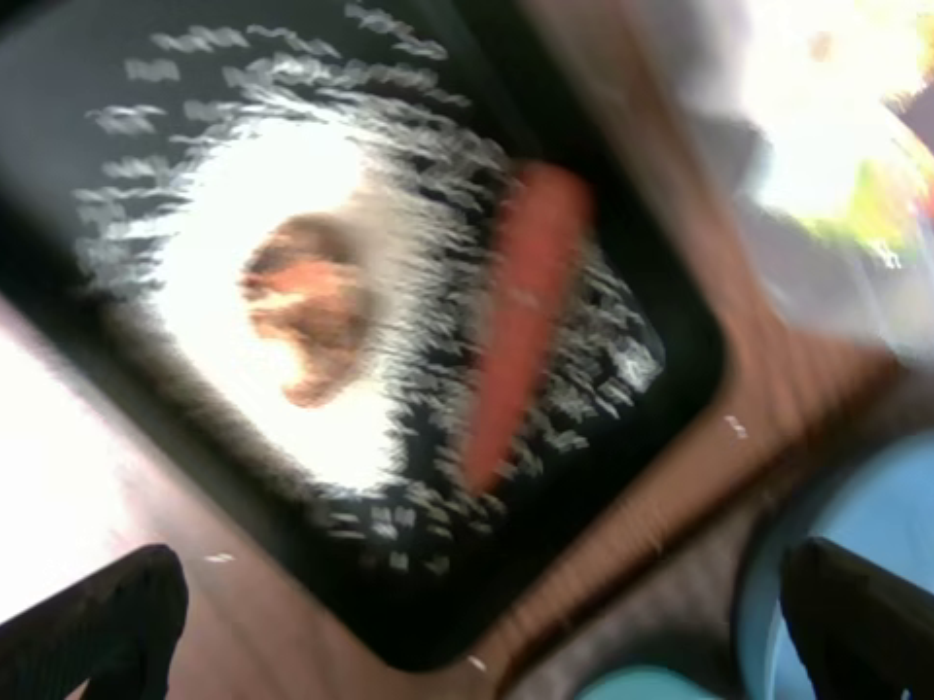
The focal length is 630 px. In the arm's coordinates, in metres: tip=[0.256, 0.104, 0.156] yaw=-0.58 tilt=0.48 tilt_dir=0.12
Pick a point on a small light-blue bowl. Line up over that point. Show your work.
Small light-blue bowl: pixel (933, 512)
Going straight down, the gripper lands at: (335, 390)
Error right in the image ≈ 0.349 m
Error up in the image ≈ -0.102 m
Image right, in the arm's axes = (cos(yaw), sin(yaw)) = (cos(-0.58), sin(-0.58)) = (0.836, -0.548)
Image up, in the arm's axes = (-sin(yaw), cos(yaw)) = (0.548, 0.836)
Move = error right × image right + error up × image up = 0.349 × (0.836, -0.548) + (-0.102) × (0.548, 0.836) = (0.236, -0.277) m
Goal = tip + move = (0.256, 0.104) + (0.236, -0.277) = (0.492, -0.173) m
Length of the move = √(0.236² + (-0.277)²) = 0.364 m
Lined up before the move (within 0.02 m)? 0.364 ≥ 0.02, so no
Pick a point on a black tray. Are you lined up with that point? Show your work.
Black tray: pixel (16, 59)
Going straight down, the gripper lands at: (335, 390)
Error right in the image ≈ -0.092 m
Error up in the image ≈ 0.108 m
Image right, in the arm's axes = (cos(yaw), sin(yaw)) = (cos(-0.58), sin(-0.58)) = (0.836, -0.548)
Image up, in the arm's axes = (-sin(yaw), cos(yaw)) = (0.548, 0.836)
Move = error right × image right + error up × image up = -0.092 × (0.836, -0.548) + 0.108 × (0.548, 0.836) = (-0.018, 0.141) m
Goal = tip + move = (0.256, 0.104) + (-0.018, 0.141) = (0.238, 0.245) m
Length of the move = √((-0.018)² + 0.141²) = 0.142 m
Lined up (within 0.02 m)? 0.142 ≥ 0.02, so no
